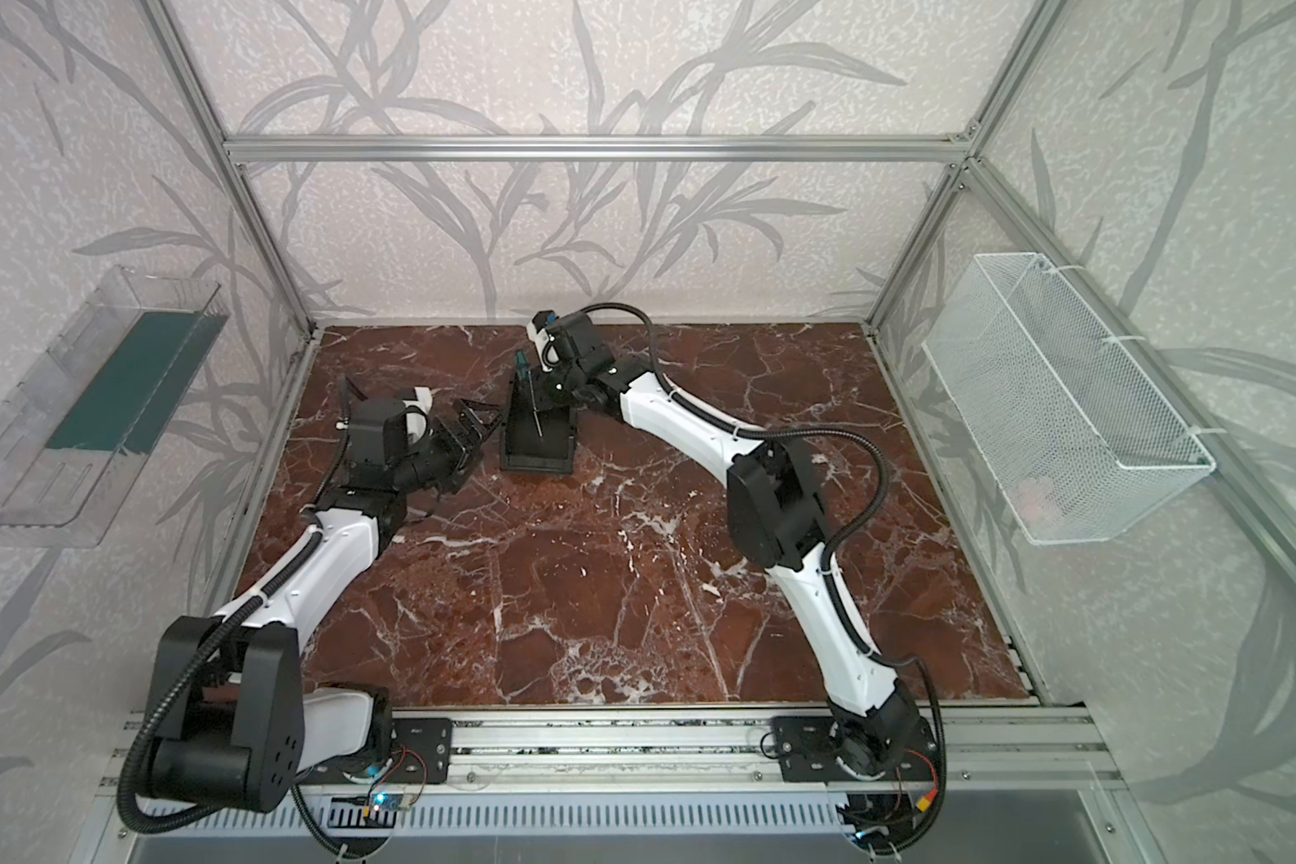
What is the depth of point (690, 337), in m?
1.226
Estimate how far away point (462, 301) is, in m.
1.245
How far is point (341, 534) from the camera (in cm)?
57.7
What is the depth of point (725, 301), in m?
1.247
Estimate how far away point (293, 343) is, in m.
1.262
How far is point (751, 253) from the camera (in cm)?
116.0
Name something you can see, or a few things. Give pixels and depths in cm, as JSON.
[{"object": "black rectangular plastic bin", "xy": [557, 461], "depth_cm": 98.0}]
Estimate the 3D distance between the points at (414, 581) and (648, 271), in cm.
70.9
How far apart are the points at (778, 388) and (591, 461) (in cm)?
39.4
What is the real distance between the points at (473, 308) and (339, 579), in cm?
77.6
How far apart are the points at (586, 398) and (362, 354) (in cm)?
60.2
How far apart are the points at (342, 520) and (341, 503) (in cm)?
4.4
